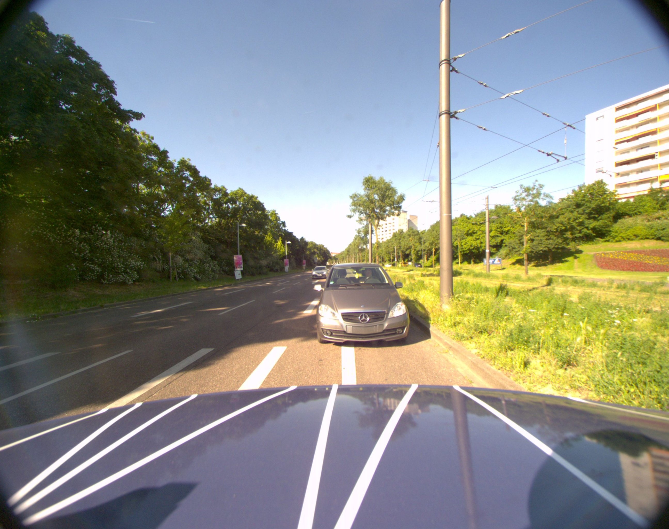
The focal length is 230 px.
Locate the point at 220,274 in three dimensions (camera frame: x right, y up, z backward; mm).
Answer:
(-13423, -913, -27401)

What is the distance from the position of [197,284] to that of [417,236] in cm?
4009

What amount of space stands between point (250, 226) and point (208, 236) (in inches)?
193

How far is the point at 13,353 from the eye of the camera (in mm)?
5089

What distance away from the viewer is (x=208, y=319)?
793 cm

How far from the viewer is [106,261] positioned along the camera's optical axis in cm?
1413

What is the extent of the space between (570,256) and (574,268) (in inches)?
208

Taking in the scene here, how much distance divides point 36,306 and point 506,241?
5751 cm

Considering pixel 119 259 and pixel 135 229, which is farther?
pixel 135 229

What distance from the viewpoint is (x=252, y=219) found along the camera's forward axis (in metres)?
29.1

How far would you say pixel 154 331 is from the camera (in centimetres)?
652

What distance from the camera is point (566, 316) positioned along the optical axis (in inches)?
209

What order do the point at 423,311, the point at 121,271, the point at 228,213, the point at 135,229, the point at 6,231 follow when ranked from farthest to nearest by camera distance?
1. the point at 228,213
2. the point at 135,229
3. the point at 121,271
4. the point at 6,231
5. the point at 423,311

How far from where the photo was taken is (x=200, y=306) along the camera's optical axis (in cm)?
1060

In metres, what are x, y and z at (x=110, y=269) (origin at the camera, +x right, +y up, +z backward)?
(-13.67, -0.13, -14.24)

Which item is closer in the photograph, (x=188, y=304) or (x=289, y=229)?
(x=188, y=304)

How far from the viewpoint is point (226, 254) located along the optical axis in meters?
28.9

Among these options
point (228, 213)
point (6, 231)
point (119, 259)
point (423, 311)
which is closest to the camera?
point (423, 311)

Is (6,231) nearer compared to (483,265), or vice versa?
(6,231)

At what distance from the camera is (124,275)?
1486 centimetres

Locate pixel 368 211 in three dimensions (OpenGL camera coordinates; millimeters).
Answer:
(2824, 4827, -20436)

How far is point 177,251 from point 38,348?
18.6m

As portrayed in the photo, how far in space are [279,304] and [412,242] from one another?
42348mm
